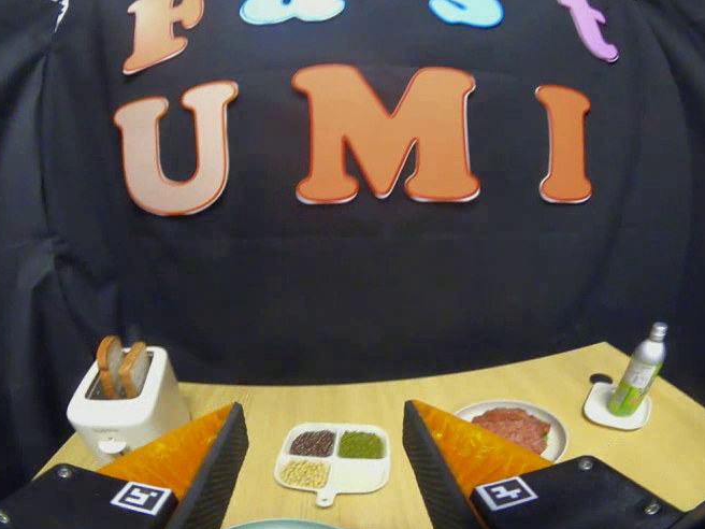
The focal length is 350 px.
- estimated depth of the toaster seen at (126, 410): 12.5 inches
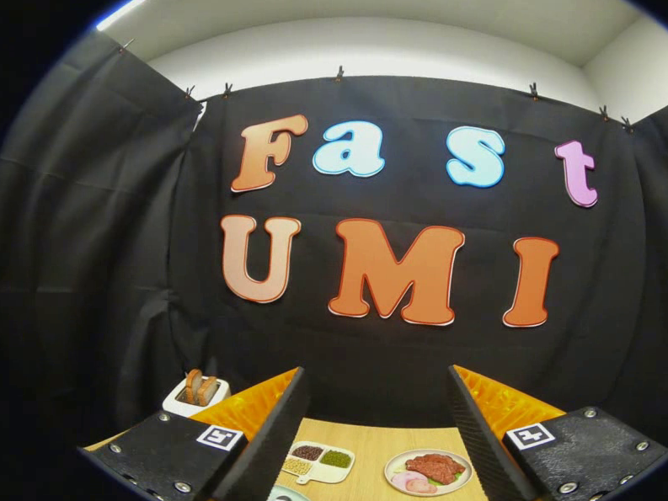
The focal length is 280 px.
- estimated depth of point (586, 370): 21.8 inches
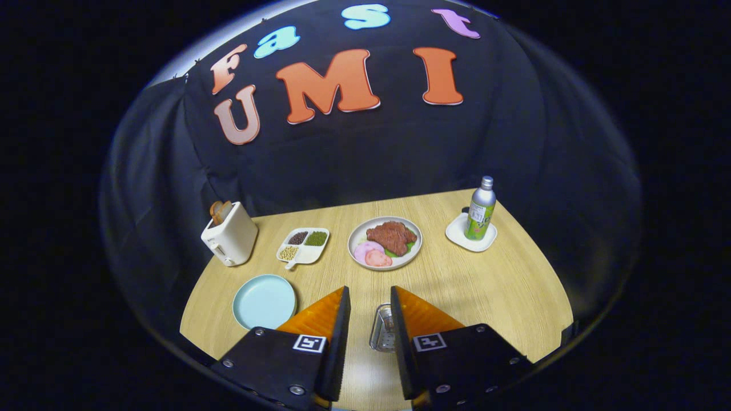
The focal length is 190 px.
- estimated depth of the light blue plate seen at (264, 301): 15.1 inches
